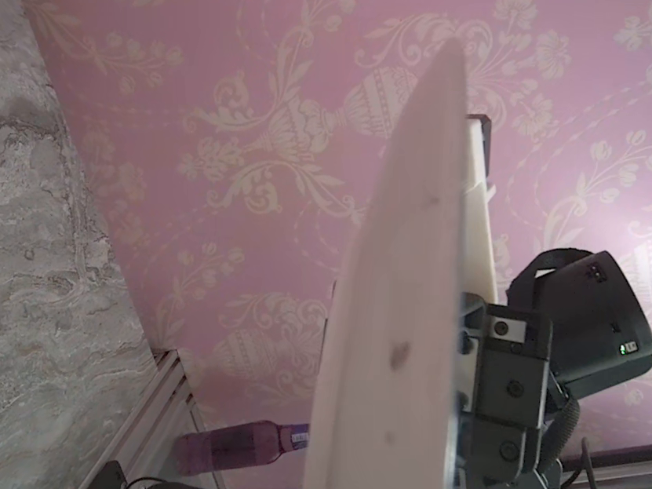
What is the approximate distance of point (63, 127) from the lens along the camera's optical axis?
24.87 inches

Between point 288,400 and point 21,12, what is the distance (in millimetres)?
600

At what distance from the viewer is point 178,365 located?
0.790 m

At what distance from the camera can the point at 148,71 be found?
2.219ft

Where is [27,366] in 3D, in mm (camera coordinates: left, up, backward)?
(292, -111, -498)

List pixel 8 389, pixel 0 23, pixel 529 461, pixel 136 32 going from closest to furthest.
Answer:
pixel 529 461, pixel 8 389, pixel 0 23, pixel 136 32

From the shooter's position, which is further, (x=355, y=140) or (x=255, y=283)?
(x=255, y=283)

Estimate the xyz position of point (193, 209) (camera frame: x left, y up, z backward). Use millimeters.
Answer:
(187, 47, -728)

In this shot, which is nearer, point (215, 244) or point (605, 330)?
point (605, 330)

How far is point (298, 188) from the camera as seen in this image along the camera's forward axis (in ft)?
2.321

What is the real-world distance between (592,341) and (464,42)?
44.6 centimetres

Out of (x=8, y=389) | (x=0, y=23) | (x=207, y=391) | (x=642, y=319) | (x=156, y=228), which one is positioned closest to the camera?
(x=642, y=319)

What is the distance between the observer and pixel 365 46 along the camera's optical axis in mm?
649

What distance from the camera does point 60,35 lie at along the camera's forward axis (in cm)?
67.1

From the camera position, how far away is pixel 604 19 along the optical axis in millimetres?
622

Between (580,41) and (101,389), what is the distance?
672mm

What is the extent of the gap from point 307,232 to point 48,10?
0.435 m

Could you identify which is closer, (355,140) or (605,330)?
(605,330)

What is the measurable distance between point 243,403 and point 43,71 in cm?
51.6

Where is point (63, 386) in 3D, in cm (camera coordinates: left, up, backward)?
(27.8, -14.0, -54.1)

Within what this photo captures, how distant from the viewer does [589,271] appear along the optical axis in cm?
30.1

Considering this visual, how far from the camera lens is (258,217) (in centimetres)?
72.4

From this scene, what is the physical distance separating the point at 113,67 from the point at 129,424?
43.0cm
